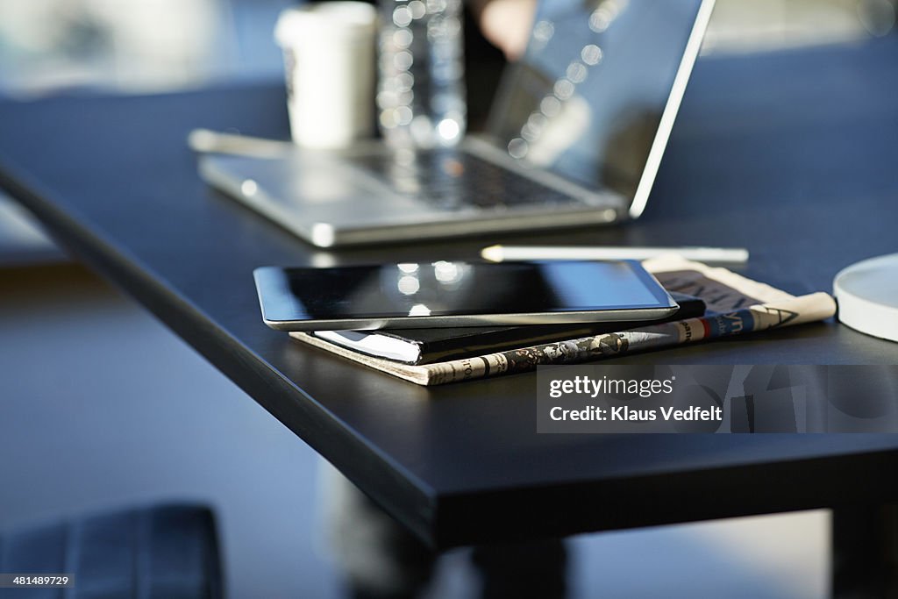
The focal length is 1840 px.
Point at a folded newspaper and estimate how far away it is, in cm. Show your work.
Pixel: (672, 273)
Edges: (295, 336), (829, 295)
Span in the image = √((829 − 295)² + (336 − 295)²) = 536 px
Real span ≈ 28.2 cm
Distance = focal length × real span / span in the image = 1840 × 28.2 / 536 = 96.8 cm
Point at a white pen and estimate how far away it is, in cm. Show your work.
Pixel: (609, 253)
Edges: (481, 253), (746, 254)
Span in the image = √((746 − 481)² + (254 − 253)²) = 265 px
Real span ≈ 16.5 cm
Distance = focal length × real span / span in the image = 1840 × 16.5 / 265 = 114.6 cm
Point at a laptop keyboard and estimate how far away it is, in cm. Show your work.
Pixel: (456, 181)
Edges: (348, 159), (578, 200)
Span in the image = √((578 − 348)² + (200 − 159)²) = 234 px
Real span ≈ 16.4 cm
Distance = focal length × real span / span in the image = 1840 × 16.4 / 234 = 129.0 cm
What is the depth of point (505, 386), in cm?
92.1
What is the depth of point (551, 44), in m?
1.415
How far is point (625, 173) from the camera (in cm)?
124.6
